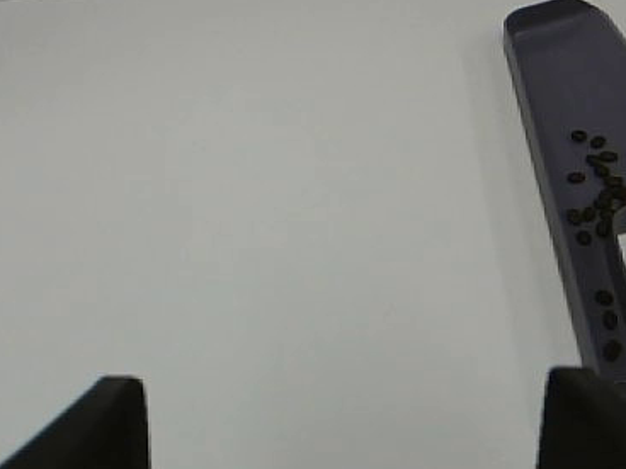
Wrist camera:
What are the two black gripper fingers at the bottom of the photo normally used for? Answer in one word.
Grasping
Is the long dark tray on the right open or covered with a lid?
The tray is open at the top.
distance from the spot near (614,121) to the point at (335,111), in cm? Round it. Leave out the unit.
18
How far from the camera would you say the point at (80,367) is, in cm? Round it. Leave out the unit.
44
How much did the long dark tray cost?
Can't tell from the photo.
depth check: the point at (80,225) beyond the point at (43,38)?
no
